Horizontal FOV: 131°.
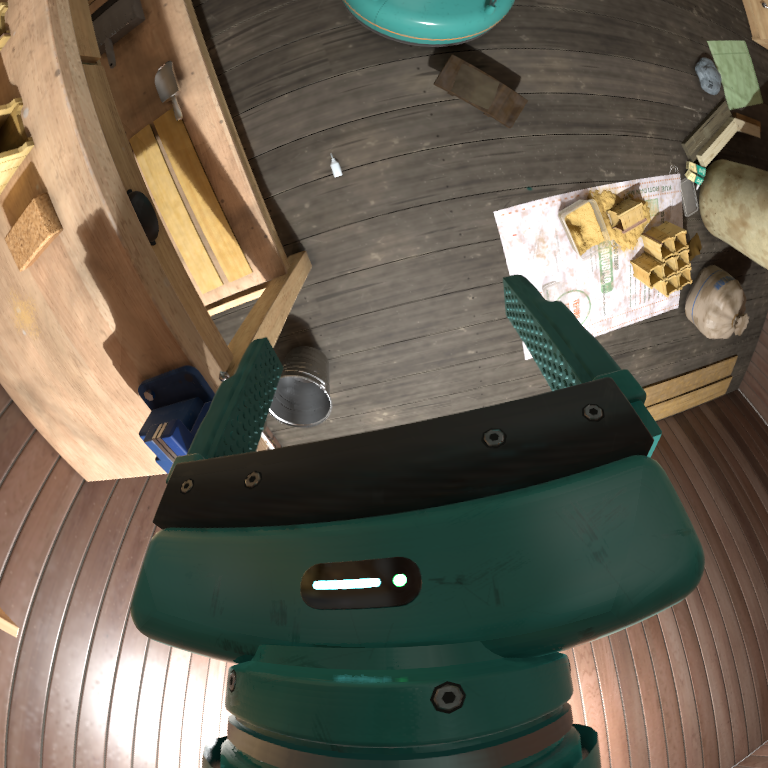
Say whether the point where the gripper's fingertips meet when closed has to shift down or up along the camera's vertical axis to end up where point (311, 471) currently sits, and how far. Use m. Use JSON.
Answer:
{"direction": "down", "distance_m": 0.045}

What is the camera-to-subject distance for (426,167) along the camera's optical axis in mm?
970

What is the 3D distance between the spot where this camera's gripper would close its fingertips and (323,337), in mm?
1288

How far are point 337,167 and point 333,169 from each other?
1.5cm

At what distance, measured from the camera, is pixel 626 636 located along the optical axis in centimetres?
99.7

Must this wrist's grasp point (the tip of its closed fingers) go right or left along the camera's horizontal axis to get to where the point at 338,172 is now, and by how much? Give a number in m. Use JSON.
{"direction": "left", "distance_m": 0.152}

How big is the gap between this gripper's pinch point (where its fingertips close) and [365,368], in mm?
1362

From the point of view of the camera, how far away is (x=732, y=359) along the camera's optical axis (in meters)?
1.458

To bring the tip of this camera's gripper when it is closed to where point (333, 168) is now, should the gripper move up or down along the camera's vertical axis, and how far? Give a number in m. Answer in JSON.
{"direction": "up", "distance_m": 0.691}

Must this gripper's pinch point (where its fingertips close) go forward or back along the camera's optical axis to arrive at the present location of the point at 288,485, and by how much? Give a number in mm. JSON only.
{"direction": "back", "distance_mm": 87}

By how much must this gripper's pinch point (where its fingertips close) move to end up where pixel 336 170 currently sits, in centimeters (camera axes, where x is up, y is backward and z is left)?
(68.4, -80.6, 15.9)

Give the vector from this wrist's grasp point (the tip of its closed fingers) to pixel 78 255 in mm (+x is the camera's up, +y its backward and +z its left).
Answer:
(139, -134, 396)

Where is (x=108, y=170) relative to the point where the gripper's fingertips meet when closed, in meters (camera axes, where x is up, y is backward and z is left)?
(0.231, -0.099, 0.334)

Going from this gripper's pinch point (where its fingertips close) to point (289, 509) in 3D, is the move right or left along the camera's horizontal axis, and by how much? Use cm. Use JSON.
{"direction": "left", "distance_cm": 1.8}

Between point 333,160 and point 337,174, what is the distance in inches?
2.06

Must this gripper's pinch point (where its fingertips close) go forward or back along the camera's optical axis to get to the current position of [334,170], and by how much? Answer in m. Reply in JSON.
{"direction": "forward", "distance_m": 0.806}

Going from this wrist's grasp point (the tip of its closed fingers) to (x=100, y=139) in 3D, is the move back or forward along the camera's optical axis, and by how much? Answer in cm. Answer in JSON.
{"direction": "forward", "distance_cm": 7.4}

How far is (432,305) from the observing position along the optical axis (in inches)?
51.76

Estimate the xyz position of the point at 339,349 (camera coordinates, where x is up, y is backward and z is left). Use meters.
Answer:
(0.149, -1.441, 0.193)
